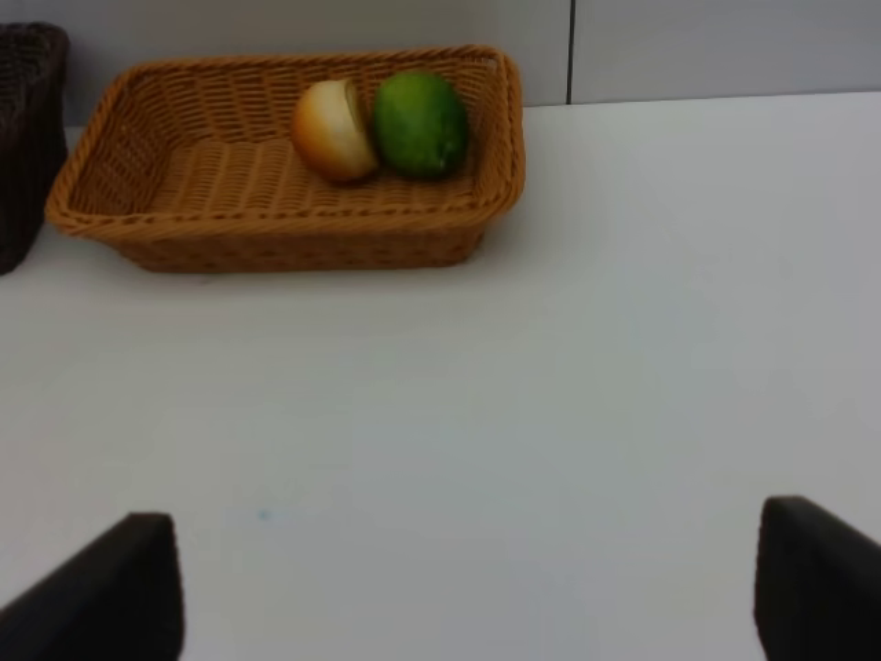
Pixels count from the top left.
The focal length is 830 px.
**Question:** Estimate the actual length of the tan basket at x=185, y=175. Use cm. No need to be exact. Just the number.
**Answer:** 28

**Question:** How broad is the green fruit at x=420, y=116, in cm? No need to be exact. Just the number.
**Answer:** 6

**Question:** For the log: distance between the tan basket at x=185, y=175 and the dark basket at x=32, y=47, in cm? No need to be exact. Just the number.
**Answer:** 13

